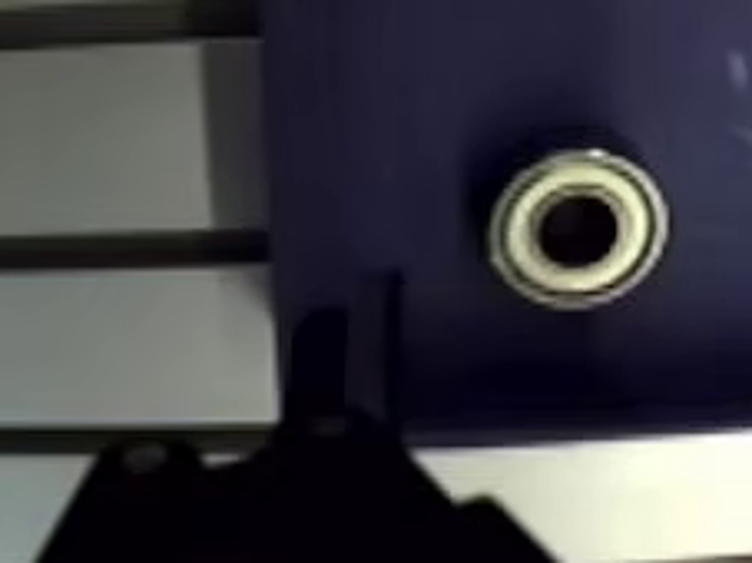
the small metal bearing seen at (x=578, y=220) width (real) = 1.3 inches.
